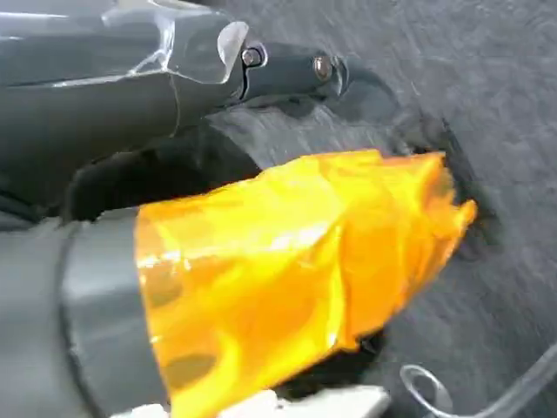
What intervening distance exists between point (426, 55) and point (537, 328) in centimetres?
38.3

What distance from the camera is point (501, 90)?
450 mm

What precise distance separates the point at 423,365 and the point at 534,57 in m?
0.447

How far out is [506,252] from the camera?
470mm

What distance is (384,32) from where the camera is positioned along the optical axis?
55.0 cm

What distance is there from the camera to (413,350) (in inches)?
22.53

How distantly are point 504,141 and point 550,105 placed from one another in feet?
0.198

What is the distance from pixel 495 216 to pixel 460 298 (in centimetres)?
12.9

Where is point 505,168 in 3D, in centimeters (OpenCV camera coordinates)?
(28.2, -5.0, 45.9)

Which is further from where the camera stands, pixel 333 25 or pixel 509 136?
pixel 333 25

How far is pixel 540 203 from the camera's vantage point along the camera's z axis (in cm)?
43.6

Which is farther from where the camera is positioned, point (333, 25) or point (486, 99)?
point (333, 25)

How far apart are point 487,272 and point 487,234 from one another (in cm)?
5.1

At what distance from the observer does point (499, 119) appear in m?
0.456

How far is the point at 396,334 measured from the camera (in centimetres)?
58.5

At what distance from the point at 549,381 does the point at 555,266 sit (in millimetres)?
146

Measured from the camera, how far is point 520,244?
0.457 m

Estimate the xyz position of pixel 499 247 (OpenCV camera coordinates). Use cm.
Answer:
(28.5, 5.0, 47.6)

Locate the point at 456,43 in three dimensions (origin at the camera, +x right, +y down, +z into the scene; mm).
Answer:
(232, -215, 482)

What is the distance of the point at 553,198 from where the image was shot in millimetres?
425
